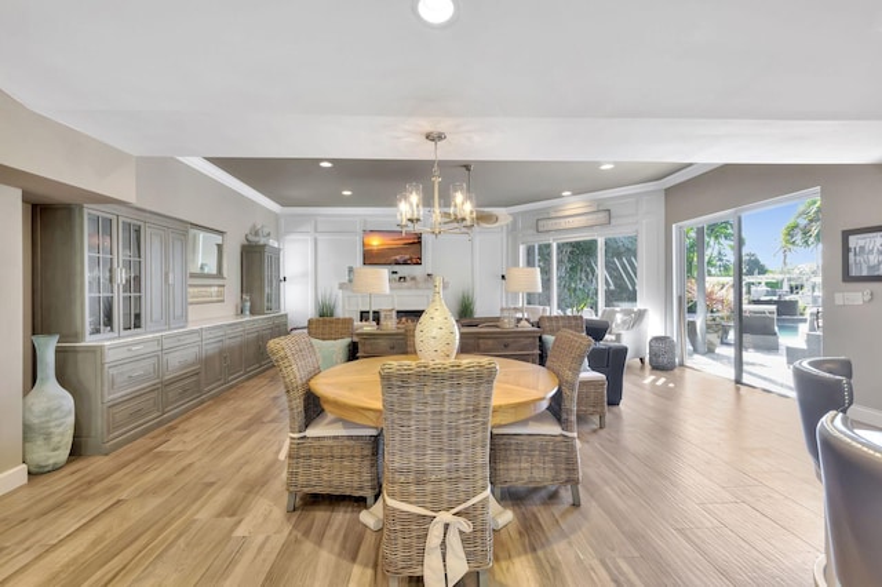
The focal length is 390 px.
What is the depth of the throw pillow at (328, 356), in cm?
356.1
